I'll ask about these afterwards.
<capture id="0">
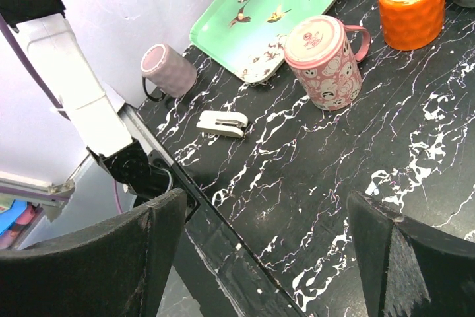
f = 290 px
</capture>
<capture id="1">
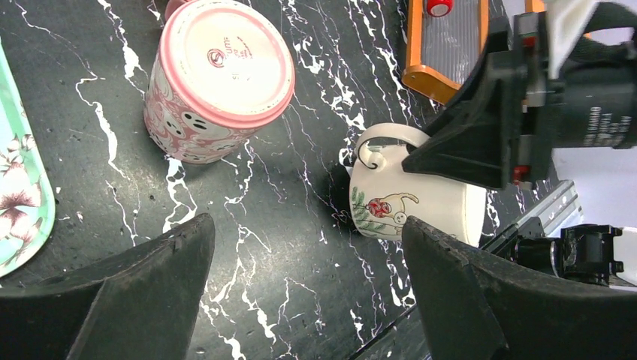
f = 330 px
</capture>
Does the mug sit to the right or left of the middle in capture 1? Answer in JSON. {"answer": "left"}
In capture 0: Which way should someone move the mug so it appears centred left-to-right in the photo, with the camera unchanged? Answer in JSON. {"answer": "left"}
